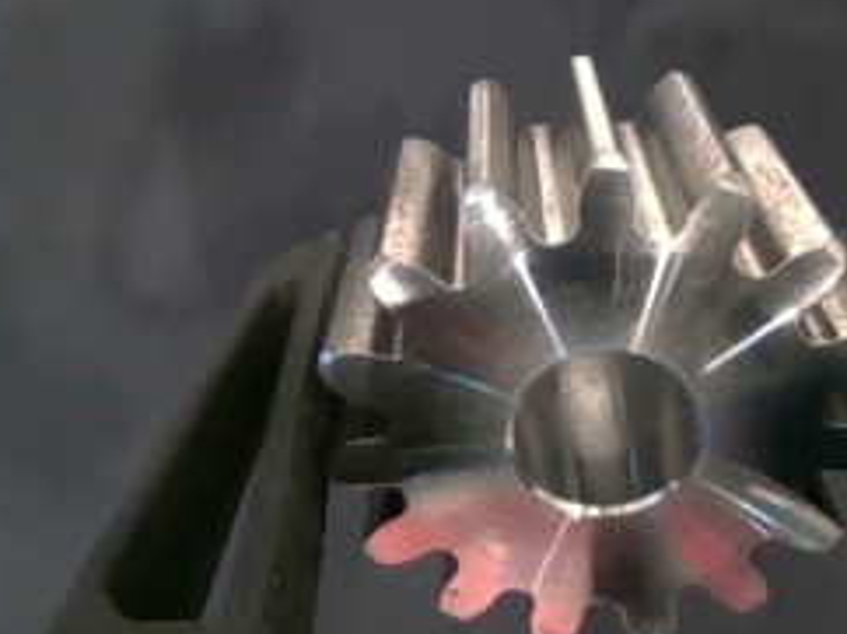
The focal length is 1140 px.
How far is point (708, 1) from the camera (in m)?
0.181
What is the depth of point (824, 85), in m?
0.188
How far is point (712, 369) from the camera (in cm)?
9.7
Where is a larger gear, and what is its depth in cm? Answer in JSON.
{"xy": [603, 334], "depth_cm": 9.5}
